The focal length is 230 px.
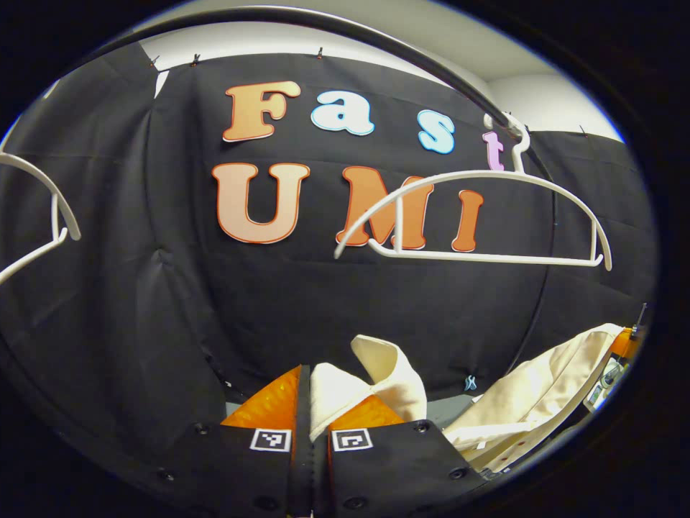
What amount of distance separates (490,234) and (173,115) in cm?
136.9

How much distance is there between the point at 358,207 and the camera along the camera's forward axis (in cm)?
73.6

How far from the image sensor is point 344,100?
0.644 m

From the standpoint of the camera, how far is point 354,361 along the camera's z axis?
0.957 metres

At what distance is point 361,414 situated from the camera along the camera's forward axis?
81 millimetres

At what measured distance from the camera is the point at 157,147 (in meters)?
0.480

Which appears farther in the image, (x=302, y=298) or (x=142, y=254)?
(x=302, y=298)

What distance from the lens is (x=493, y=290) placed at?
36.69 inches

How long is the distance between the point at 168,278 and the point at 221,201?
360mm

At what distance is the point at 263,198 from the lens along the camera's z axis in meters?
0.669

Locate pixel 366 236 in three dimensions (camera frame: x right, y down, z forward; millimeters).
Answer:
(73, -86, 772)

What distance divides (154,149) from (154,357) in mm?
800

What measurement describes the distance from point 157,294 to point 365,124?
97.6cm

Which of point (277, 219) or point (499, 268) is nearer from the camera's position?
point (277, 219)

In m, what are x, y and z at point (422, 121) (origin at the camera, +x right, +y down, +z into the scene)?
(0.337, -0.613, 0.731)

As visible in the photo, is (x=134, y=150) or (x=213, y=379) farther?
(x=213, y=379)

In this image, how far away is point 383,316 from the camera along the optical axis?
35.39 inches
